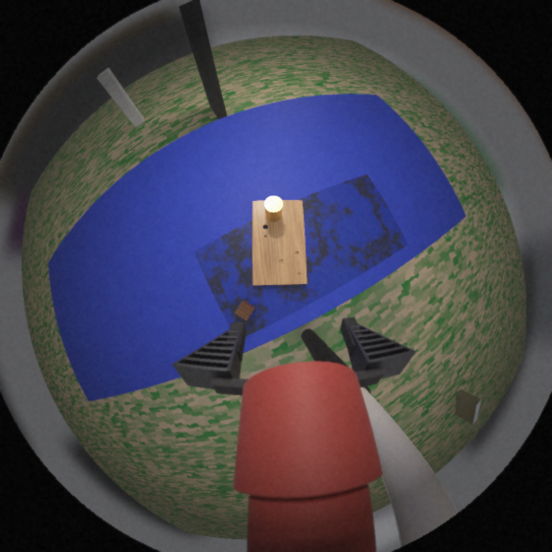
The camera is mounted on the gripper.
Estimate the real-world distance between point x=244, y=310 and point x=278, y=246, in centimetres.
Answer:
15.9
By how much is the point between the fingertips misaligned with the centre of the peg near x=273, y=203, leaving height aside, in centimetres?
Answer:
20.0
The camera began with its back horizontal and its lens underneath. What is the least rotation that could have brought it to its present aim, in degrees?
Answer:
4
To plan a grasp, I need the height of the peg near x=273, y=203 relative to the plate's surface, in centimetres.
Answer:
5.9
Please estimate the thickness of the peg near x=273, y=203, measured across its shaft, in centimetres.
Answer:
3.8
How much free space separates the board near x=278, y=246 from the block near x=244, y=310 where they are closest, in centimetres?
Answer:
4.0
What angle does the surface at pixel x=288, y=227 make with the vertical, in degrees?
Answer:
90
